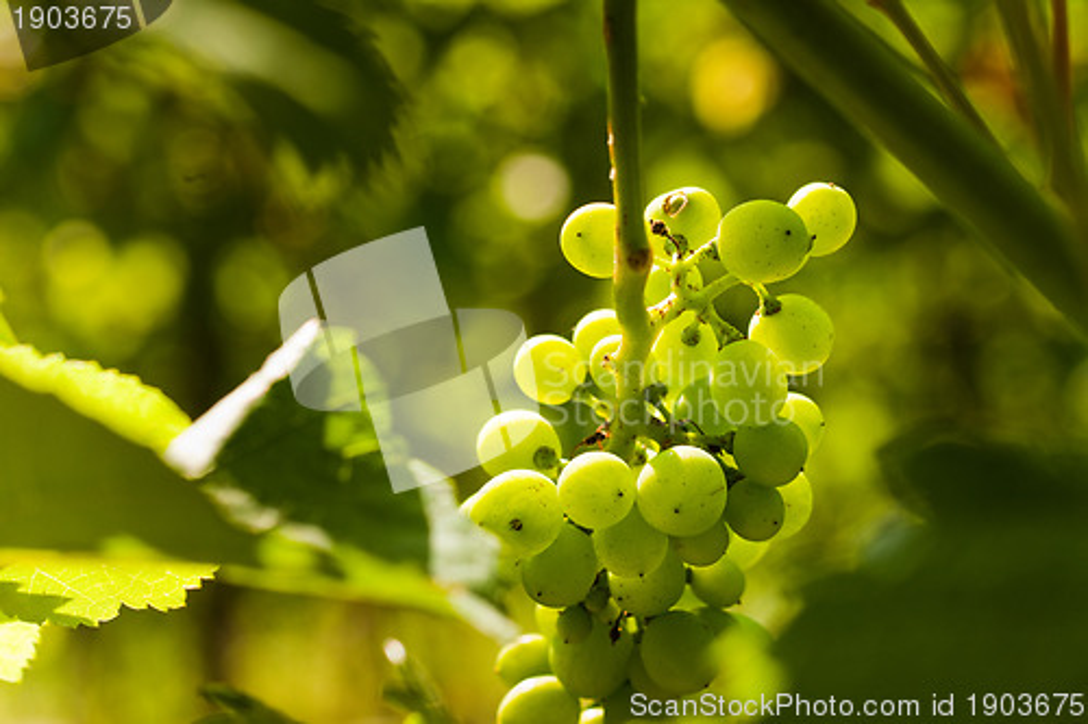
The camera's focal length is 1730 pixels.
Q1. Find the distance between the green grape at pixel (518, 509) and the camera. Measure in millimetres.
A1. 325

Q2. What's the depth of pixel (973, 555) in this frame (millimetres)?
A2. 199

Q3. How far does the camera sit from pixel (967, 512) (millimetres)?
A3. 206

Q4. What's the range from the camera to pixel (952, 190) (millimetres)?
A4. 277

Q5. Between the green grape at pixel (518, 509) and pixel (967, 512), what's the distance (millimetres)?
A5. 132

